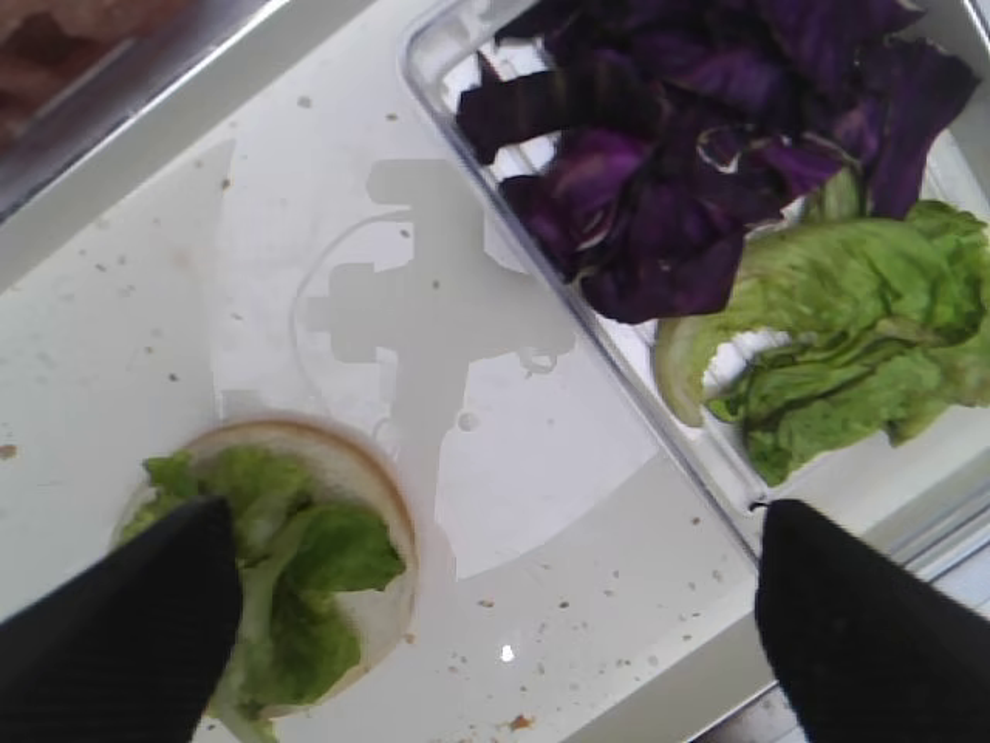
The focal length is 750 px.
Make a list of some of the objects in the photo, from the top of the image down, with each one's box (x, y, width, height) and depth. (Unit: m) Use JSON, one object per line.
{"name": "clear plastic tray", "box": [402, 0, 588, 548], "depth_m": 0.258}
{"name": "metal tray", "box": [0, 0, 374, 289], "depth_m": 0.202}
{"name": "green lettuce leaf", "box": [801, 167, 65, 57], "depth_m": 0.226}
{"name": "green lettuce leaf", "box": [906, 201, 81, 144], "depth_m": 0.224}
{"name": "green lettuce leaf", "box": [654, 220, 300, 207], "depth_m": 0.223}
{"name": "green lettuce leaf", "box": [708, 333, 200, 94], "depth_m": 0.235}
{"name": "green lettuce leaf", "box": [746, 350, 198, 136], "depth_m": 0.240}
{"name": "green lettuce leaf", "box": [201, 446, 113, 116], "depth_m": 0.218}
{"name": "green lettuce leaf", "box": [119, 452, 79, 91], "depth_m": 0.216}
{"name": "green lettuce leaf", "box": [285, 502, 120, 105], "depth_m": 0.231}
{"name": "green lettuce leaf", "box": [218, 512, 94, 198], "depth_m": 0.202}
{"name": "green lettuce leaf", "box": [255, 584, 105, 122], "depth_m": 0.225}

